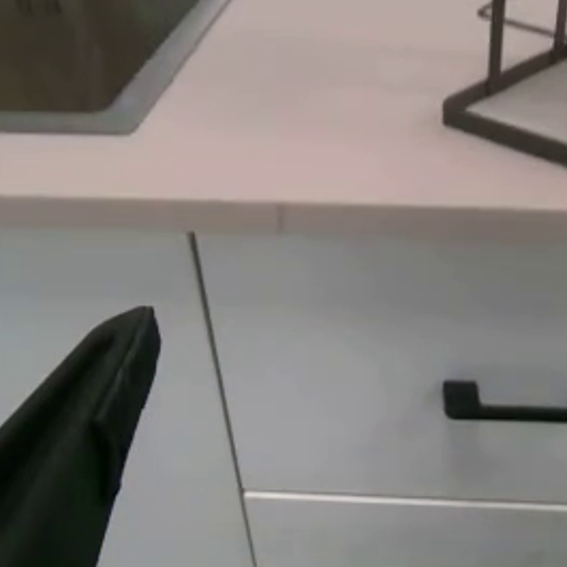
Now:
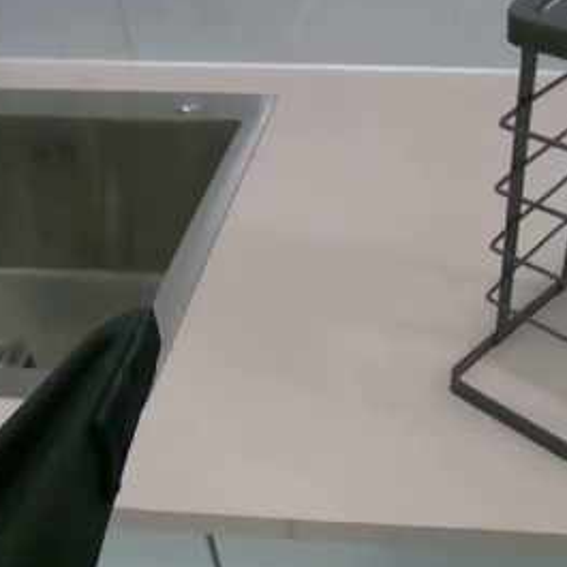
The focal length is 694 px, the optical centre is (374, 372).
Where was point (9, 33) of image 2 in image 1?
out of view
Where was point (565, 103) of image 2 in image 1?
out of view
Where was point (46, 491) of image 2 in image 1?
on the gripper
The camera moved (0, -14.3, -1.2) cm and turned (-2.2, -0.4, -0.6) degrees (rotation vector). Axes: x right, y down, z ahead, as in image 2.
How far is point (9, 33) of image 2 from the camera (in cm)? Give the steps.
Match in image 1: out of view, so can't triangulate
Estimated depth ~ 68.4 cm
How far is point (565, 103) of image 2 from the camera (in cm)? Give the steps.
Match in image 1: out of view, so can't triangulate
Estimated depth ~ 60.0 cm
